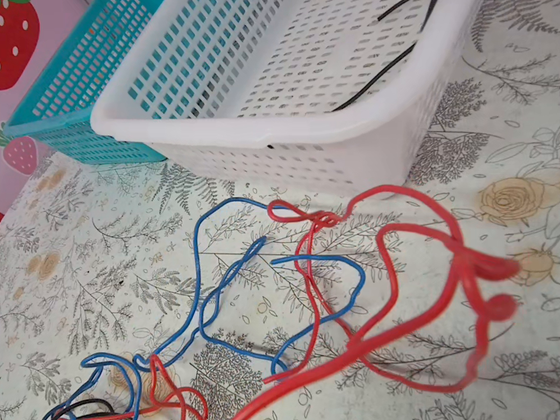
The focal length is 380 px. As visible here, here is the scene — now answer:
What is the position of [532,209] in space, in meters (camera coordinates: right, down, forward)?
(0.127, 0.002, 0.225)

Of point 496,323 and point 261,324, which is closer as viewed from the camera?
point 496,323

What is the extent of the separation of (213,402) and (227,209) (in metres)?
0.152

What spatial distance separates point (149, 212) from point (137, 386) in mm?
174

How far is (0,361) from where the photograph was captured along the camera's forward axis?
35.8 centimetres

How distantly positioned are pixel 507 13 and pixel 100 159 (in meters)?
0.422

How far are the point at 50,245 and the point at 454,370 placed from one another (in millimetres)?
456

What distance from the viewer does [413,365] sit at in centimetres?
20.1

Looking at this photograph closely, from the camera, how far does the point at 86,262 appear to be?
1.271 feet

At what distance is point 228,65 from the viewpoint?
393 millimetres

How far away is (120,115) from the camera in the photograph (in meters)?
0.307

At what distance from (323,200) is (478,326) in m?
0.124

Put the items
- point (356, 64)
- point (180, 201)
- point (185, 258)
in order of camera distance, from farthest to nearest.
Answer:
1. point (180, 201)
2. point (356, 64)
3. point (185, 258)

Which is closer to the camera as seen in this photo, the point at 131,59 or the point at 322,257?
the point at 322,257

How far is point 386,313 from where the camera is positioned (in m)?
0.220

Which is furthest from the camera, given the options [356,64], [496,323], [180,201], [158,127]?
[180,201]

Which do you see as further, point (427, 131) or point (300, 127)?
point (427, 131)

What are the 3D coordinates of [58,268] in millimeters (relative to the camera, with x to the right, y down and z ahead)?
(-264, 65, 406)

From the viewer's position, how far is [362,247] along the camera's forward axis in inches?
9.94

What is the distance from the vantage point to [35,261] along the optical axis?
44.0cm

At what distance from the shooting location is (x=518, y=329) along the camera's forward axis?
194mm

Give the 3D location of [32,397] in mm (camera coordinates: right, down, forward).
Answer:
(-234, 166, 307)

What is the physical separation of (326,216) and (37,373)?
1.007 ft
